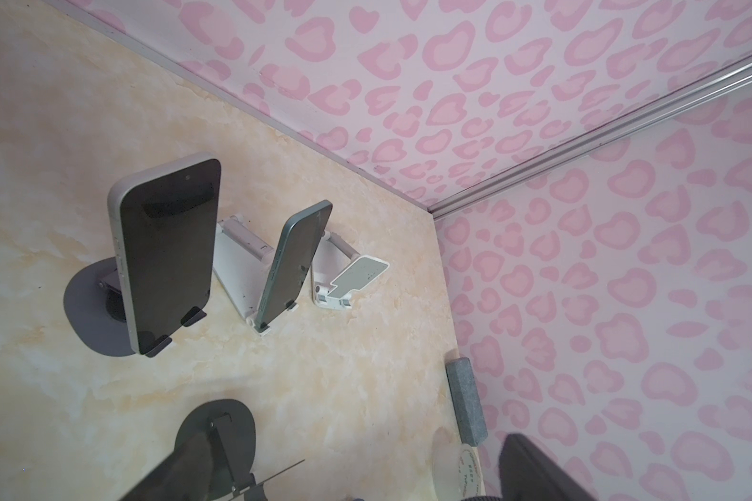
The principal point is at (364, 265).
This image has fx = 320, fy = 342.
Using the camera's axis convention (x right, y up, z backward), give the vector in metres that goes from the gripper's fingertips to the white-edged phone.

(-0.108, 0.086, -0.085)

